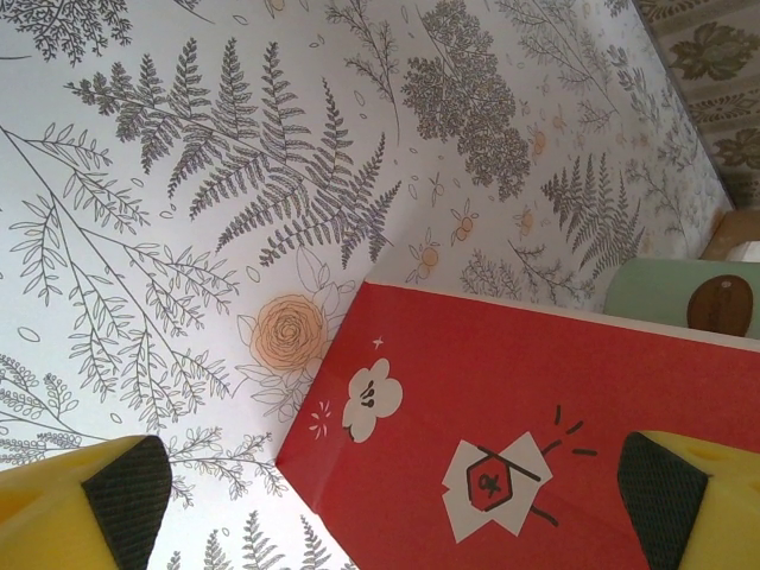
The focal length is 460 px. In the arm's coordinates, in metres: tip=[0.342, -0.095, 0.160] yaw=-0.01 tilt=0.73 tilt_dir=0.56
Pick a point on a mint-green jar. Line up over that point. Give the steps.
Mint-green jar: at (650, 290)
Spot straight below the gripper: (199, 342)
Error right in the image: about 0.346 m
Error up in the image: about 0.002 m
Image right, in the arm's axes = (cos(yaw), sin(yaw)) = (cos(-0.01), sin(-0.01)) = (1.000, -0.010)
Image up, in the arm's axes = (-sin(yaw), cos(yaw)) = (0.010, 1.000)
Move = error right * image right + error up * image up = 0.346 * (1.000, -0.010) + 0.002 * (0.010, 1.000) = (0.346, -0.001) m
Goal = tip + move = (0.342, -0.095) + (0.346, -0.001) = (0.688, -0.096) m
Distance to move = sqrt(0.346^2 + (-0.001)^2) = 0.346 m
Lined up to begin with (within 0.02 m)? 0.346 >= 0.02, so no
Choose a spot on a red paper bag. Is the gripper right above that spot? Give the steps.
Red paper bag: at (457, 434)
Spot straight below the gripper: (199, 342)
Error right in the image: about 0.057 m
Error up in the image: about -0.023 m
Image right, in the arm's axes = (cos(yaw), sin(yaw)) = (cos(-0.01), sin(-0.01)) = (1.000, -0.010)
Image up, in the arm's axes = (-sin(yaw), cos(yaw)) = (0.010, 1.000)
Move = error right * image right + error up * image up = 0.057 * (1.000, -0.010) + (-0.023) * (0.010, 1.000) = (0.057, -0.024) m
Goal = tip + move = (0.342, -0.095) + (0.057, -0.024) = (0.399, -0.119) m
Distance to move = sqrt(0.057^2 + (-0.024)^2) = 0.062 m
Lined up (within 0.02 m)? 0.062 >= 0.02, so no
